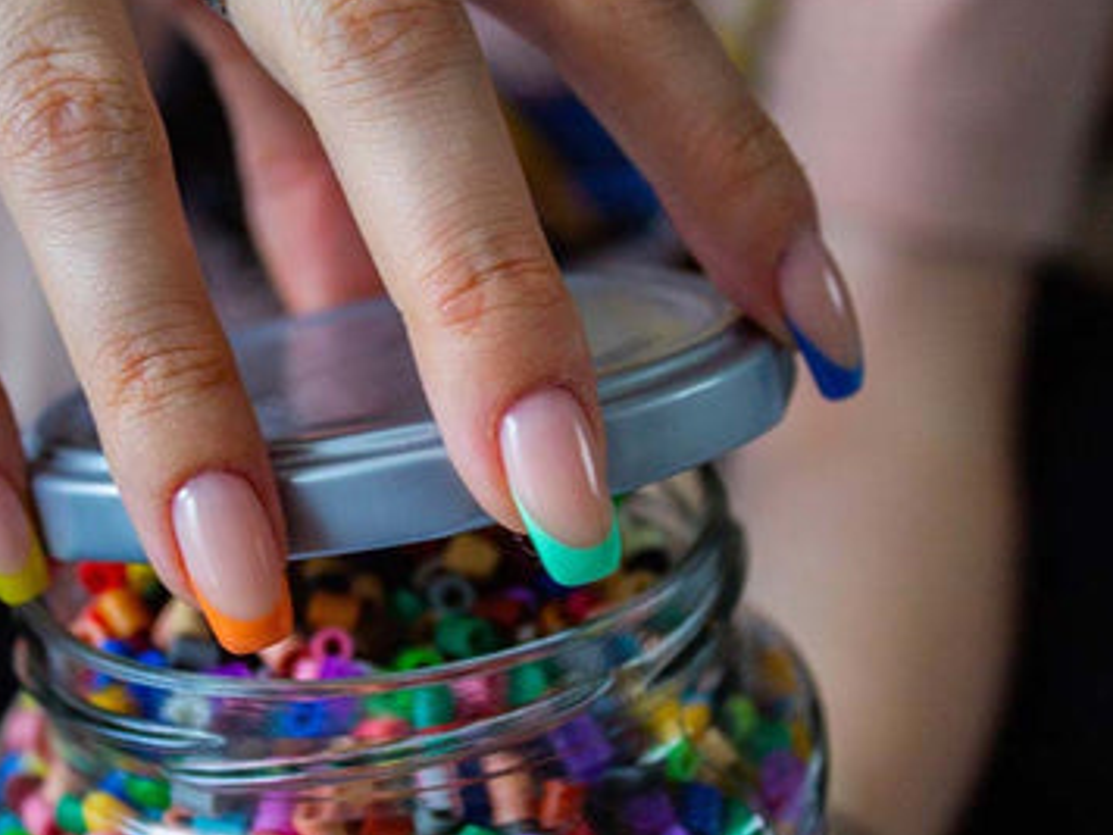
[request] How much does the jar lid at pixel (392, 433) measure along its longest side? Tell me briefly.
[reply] Roughly 0.075 m at its longest.
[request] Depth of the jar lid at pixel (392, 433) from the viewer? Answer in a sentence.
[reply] It's roughly 0.202 m from the lens.
